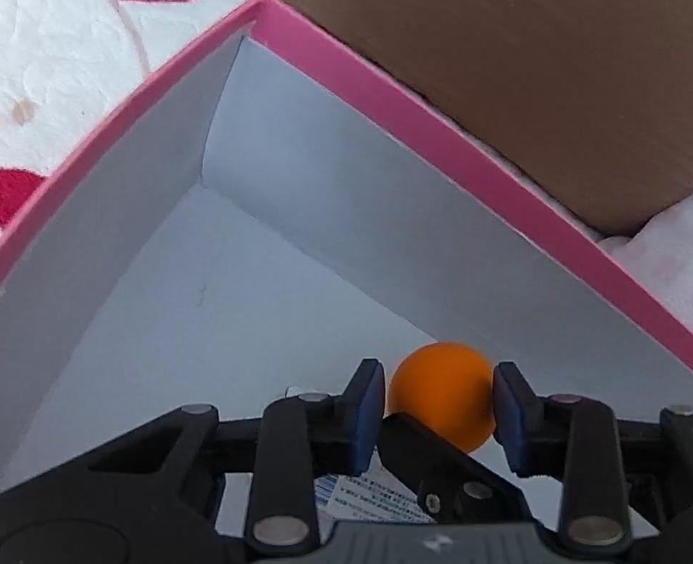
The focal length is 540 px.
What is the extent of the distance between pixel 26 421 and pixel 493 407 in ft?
0.498

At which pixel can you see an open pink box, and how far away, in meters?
[70, 181], 0.100 meters

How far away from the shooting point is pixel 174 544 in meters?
0.060

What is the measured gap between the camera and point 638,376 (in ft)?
0.636

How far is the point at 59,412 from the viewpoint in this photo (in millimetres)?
170

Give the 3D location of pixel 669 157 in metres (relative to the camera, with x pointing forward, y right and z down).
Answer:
(0.239, 0.167, -0.065)

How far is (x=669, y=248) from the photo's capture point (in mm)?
248

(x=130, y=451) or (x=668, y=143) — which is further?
(x=668, y=143)

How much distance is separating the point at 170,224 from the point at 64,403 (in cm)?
8.3

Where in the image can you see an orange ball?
(448,393)

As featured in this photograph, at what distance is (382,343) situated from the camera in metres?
0.232

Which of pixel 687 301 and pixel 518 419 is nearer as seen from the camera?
pixel 518 419

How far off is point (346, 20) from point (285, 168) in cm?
11.2

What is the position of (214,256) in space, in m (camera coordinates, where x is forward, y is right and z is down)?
(0.215, -0.054, -0.010)

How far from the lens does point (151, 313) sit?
7.77 inches

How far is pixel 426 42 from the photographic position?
0.244m

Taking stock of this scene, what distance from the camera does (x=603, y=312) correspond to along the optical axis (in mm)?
172

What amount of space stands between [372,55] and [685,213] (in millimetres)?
191

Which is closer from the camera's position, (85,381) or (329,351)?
(85,381)
